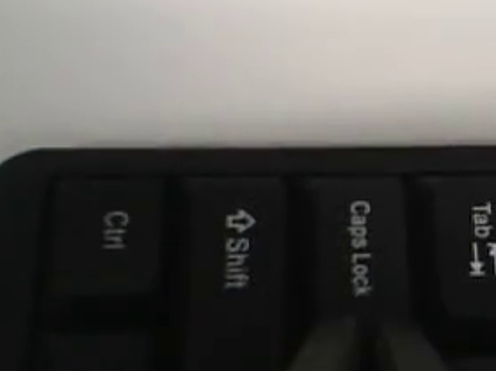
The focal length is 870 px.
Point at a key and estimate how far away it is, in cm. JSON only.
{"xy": [104, 221], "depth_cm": 13.3}
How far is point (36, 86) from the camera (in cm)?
16.0
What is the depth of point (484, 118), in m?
0.165
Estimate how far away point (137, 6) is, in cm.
16.8
